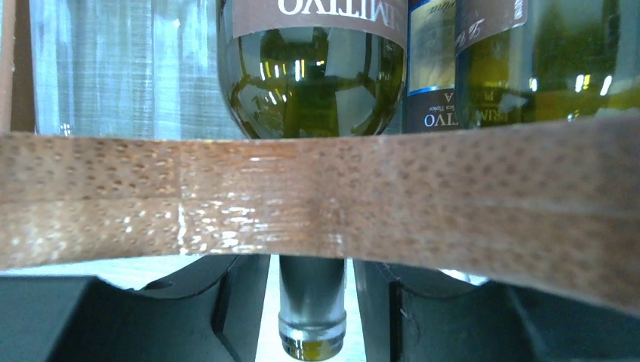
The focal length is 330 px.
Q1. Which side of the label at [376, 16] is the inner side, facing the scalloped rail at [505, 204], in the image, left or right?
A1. right

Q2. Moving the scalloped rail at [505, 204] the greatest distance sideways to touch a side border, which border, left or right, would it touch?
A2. left

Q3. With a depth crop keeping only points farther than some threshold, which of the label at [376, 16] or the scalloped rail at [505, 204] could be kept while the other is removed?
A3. the label

